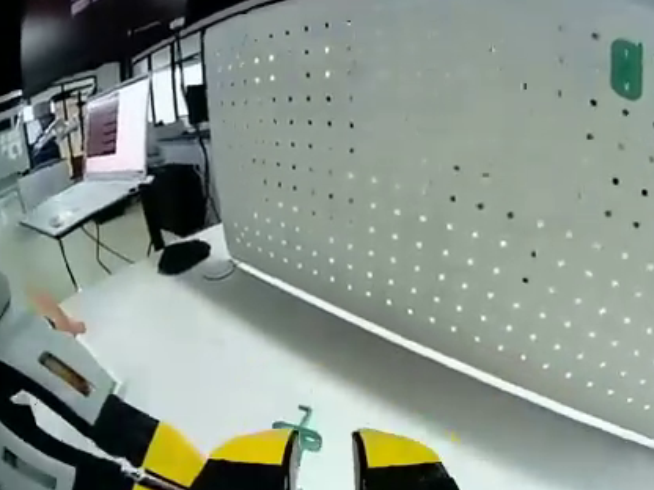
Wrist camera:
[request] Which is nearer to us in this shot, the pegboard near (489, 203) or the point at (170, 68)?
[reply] The pegboard near (489, 203)
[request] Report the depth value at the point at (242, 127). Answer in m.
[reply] 0.395 m
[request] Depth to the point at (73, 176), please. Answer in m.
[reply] 3.435 m
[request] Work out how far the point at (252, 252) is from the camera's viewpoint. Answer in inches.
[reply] 18.8 in
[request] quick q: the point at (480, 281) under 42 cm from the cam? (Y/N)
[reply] Y
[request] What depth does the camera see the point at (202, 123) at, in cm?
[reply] 262.5 cm
